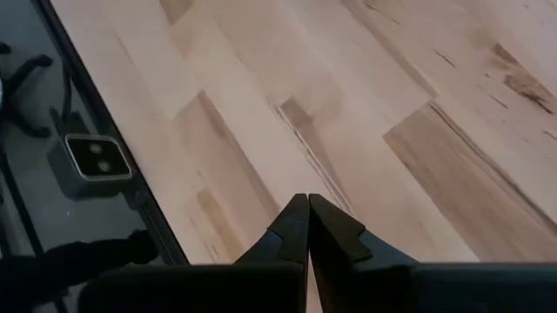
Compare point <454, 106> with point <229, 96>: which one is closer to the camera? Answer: point <454, 106>
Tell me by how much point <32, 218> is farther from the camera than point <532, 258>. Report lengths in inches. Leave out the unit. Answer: 54.6
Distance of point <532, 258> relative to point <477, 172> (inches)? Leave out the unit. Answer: 2.2
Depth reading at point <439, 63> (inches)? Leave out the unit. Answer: 7.1
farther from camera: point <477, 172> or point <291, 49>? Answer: point <291, 49>
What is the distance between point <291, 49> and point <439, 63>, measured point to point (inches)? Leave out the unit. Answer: 4.1
